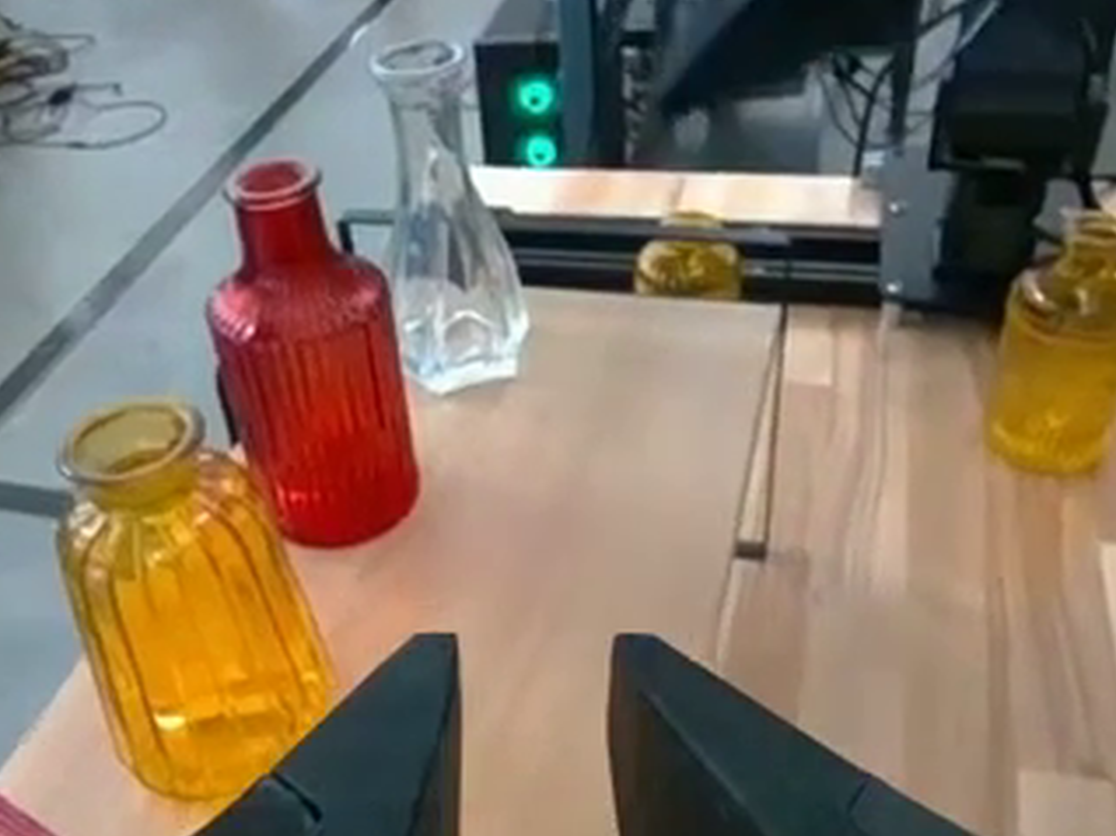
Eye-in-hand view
| the red vase located at column 302, row 306 est. width | 56 mm |
| the red vase located at column 302, row 306 major axis length | 129 mm |
| camera range to the red vase located at column 302, row 306 | 351 mm |
| the amber-yellow vase located at column 208, row 655 range from camera | 293 mm |
